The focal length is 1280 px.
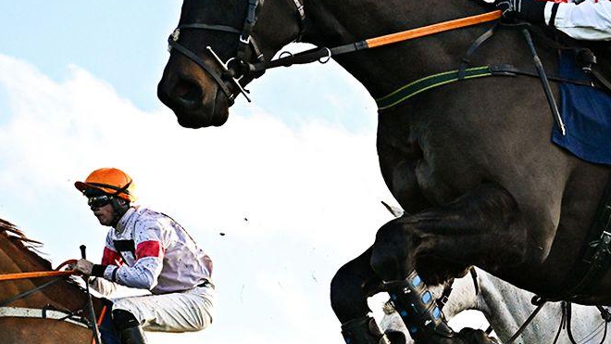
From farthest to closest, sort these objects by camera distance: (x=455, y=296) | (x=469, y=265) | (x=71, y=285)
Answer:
(x=71, y=285), (x=455, y=296), (x=469, y=265)

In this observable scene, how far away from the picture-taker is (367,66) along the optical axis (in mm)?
5095

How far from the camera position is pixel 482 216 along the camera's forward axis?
456cm

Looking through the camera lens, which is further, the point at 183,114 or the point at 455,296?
the point at 455,296

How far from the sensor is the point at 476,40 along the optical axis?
509 centimetres

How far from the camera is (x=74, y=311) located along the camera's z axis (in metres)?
8.88

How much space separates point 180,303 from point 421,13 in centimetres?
446

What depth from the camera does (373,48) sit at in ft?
16.7

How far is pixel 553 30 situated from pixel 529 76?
26 centimetres

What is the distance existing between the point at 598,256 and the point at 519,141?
552 mm

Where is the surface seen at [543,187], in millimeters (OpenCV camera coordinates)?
(889, 57, 4738)

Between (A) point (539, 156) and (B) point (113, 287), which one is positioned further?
(B) point (113, 287)

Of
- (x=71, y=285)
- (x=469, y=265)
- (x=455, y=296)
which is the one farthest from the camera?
(x=71, y=285)

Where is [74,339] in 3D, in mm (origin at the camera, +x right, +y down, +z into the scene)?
(-1559, 1137, 8777)

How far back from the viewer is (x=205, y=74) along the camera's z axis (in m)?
4.88

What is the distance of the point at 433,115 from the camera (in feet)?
16.1

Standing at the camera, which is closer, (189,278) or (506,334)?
(506,334)

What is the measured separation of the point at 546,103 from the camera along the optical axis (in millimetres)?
4948

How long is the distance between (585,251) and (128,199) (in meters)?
5.02

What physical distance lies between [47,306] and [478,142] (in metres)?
4.84

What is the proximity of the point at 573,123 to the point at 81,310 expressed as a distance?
485 cm

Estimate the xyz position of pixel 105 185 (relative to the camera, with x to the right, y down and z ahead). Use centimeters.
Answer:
(-142, 10, 931)

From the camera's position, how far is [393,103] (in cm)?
504
